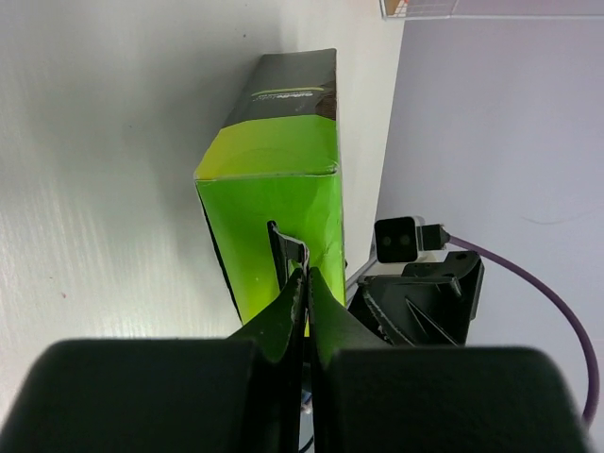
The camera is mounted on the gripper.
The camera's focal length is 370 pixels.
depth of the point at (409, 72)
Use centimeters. about 58.3 cm
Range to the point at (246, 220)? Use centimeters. about 14.3 cm
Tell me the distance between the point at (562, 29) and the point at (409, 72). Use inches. about 8.0 in
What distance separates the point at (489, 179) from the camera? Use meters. about 0.578 m
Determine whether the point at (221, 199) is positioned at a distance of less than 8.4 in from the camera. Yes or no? yes
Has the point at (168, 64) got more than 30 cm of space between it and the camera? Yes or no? no
